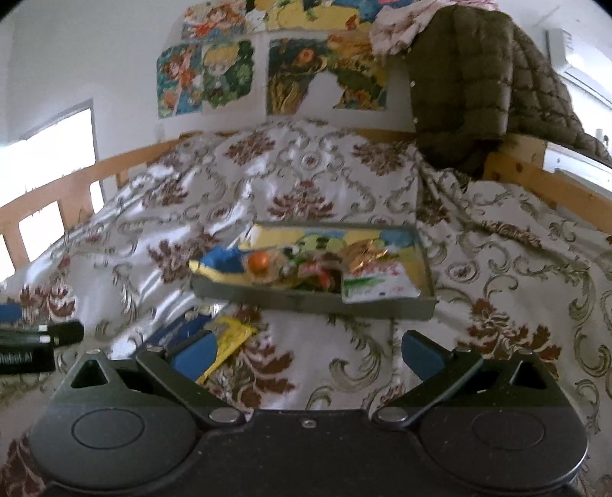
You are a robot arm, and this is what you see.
> What's the 3D distance pixel x=87, y=265 to pixel x=136, y=297?
Straight-line distance, pixel x=87, y=265 to pixel x=136, y=297: 0.112 m.
> Pixel x=136, y=297 or pixel x=184, y=279: which one is farther away from the camera?
Given pixel x=136, y=297 and pixel x=184, y=279, the farther one from the lens is pixel x=184, y=279.
> Please tell me whether pixel x=143, y=226 or pixel x=275, y=274 is farther from the camera.
Of pixel x=143, y=226 and pixel x=275, y=274, the camera is farther from pixel x=143, y=226.
> Please tell me the depth of pixel x=199, y=291 as seen from the camera.
From the look of it, pixel x=199, y=291 is 0.414 m from the camera.
> Depth of pixel x=303, y=179 from the viewer?
From the viewpoint of this photo, pixel x=303, y=179 is 0.760 m away.
> i need the depth for pixel x=87, y=265
Pixel x=87, y=265 lies at roughly 0.362 m from the camera.
> From pixel x=143, y=226, how far is pixel x=275, y=274?
The distance separating pixel x=143, y=226 and pixel x=275, y=274 is roughly 0.326 m.
